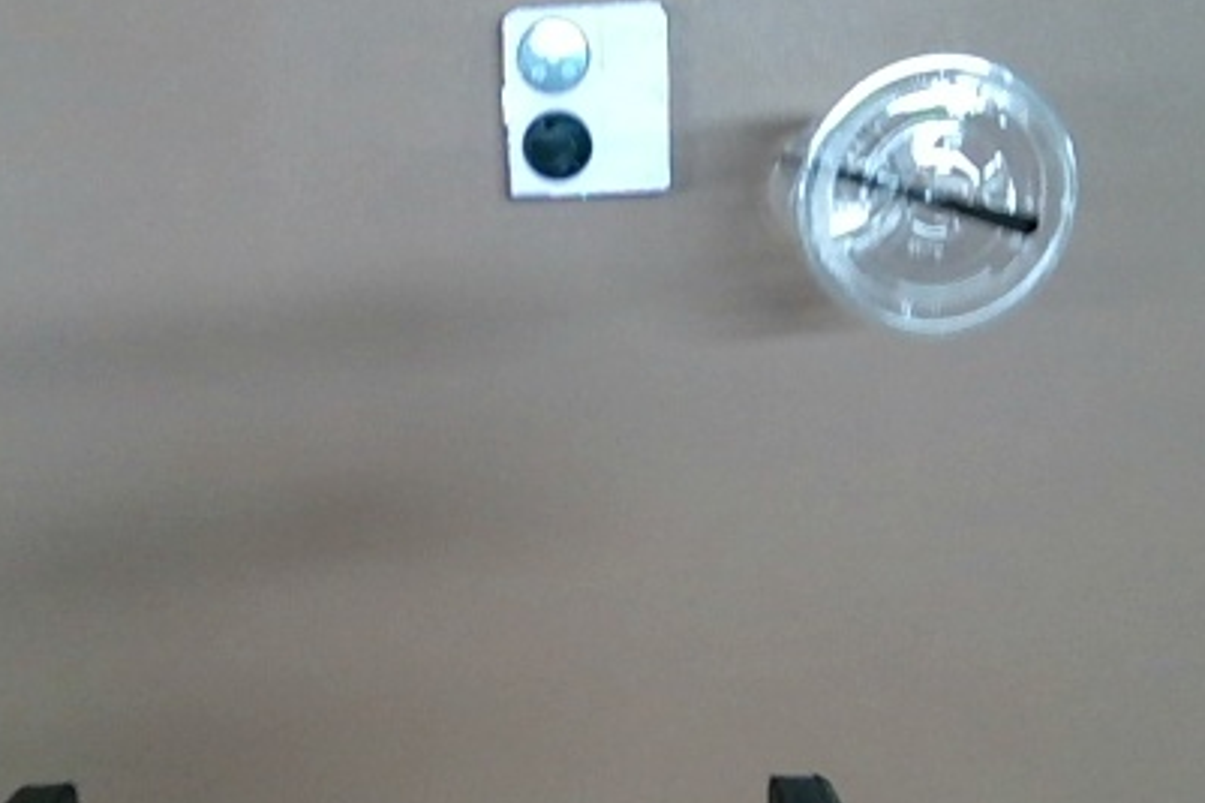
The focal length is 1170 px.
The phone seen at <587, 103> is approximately 7.6 cm in width.
